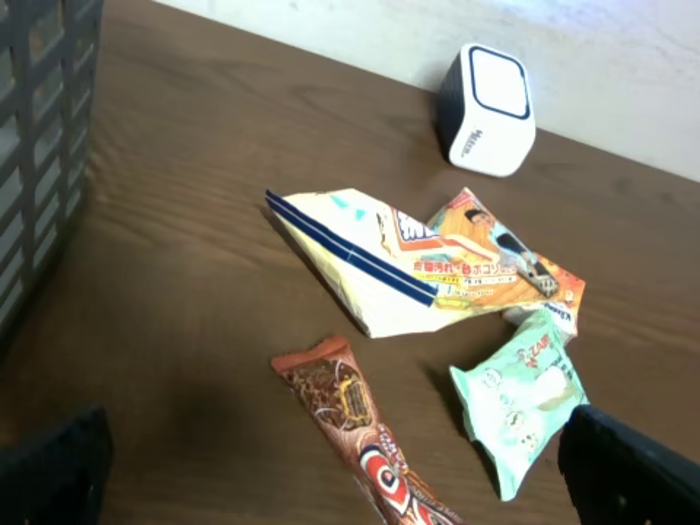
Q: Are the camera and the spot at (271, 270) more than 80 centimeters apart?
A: No
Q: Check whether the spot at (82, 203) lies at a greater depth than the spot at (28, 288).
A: Yes
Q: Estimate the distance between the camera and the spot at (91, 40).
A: About 19.3 centimeters.
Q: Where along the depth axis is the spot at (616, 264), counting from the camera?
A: Close to 50.0 centimeters.
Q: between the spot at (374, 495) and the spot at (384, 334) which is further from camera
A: The spot at (384, 334) is deeper.
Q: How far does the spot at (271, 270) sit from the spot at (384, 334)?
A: My estimate is 9.0 centimeters.
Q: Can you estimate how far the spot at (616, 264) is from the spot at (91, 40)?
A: My estimate is 50.2 centimeters.
